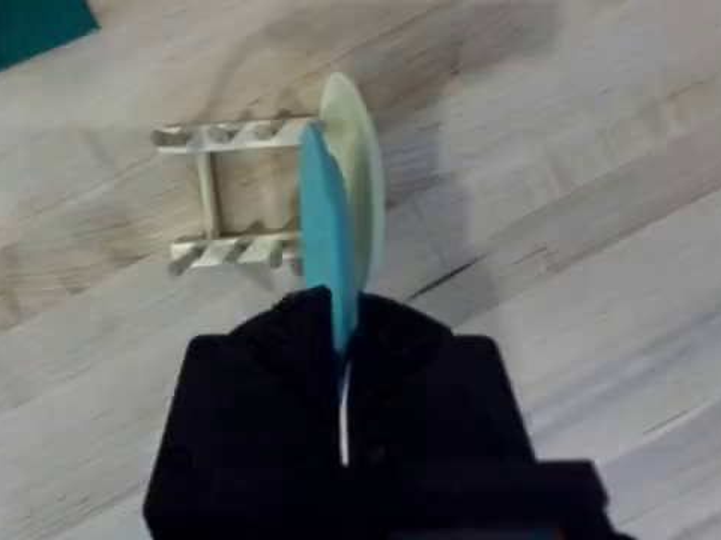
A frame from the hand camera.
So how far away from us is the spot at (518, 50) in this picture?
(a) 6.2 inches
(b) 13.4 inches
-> (b) 13.4 inches
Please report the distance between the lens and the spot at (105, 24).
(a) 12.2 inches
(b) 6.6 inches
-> (a) 12.2 inches
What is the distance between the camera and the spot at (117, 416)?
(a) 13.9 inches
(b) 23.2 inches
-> (a) 13.9 inches
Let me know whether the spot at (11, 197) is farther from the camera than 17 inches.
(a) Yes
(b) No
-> (b) No
